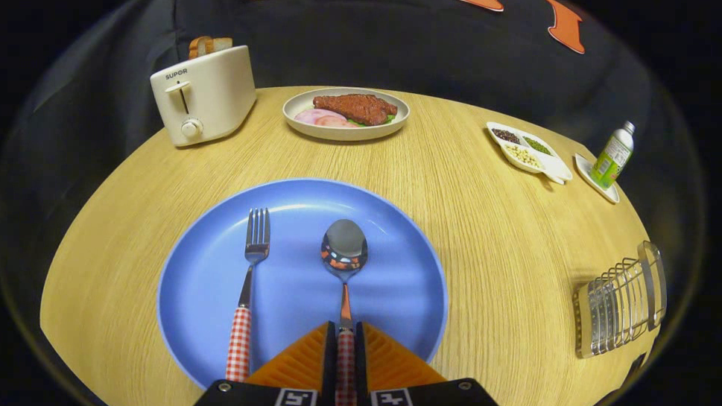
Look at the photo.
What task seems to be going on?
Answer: The gripper seems to be picking up or placing a spoon on a blue plate beside a fork.
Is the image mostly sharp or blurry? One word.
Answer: Sharp
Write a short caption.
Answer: A gripper reaches over a blue plate with a fork and spoon on a wooden table set with a toaster and food.
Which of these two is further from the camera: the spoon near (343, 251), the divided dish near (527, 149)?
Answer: The divided dish.
